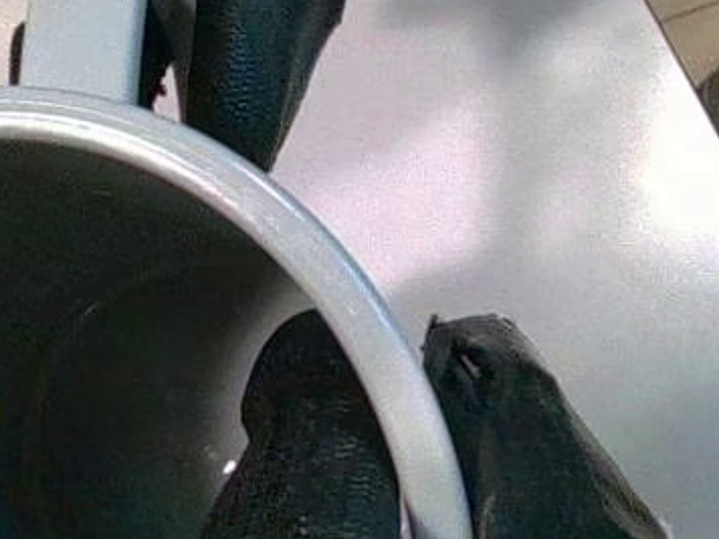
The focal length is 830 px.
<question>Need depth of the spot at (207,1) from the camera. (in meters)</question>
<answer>0.106 meters</answer>
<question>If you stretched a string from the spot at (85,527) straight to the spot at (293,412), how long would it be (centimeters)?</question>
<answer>8.1 centimeters</answer>
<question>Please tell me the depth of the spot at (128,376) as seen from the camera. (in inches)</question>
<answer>5.2 inches</answer>
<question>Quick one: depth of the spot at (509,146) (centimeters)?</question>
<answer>24.3 centimeters</answer>
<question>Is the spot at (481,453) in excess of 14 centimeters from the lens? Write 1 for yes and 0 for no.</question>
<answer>0</answer>
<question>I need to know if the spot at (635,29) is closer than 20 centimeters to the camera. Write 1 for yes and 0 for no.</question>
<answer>0</answer>
